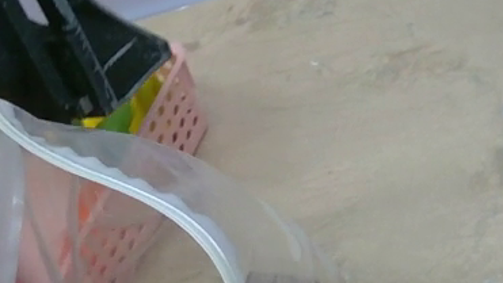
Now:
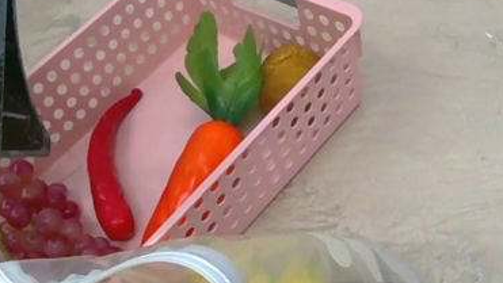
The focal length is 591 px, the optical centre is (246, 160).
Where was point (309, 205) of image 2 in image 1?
[185, 254]
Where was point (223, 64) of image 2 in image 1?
hidden
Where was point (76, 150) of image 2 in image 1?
out of view
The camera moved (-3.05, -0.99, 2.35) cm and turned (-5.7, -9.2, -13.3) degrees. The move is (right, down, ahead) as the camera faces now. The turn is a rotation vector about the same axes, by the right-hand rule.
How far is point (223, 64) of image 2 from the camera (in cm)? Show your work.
Same point in image 1: hidden, so can't triangulate
Estimated depth ~ 53.0 cm
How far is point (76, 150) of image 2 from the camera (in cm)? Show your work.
Same point in image 1: out of view, so can't triangulate
Estimated depth ~ 51.7 cm
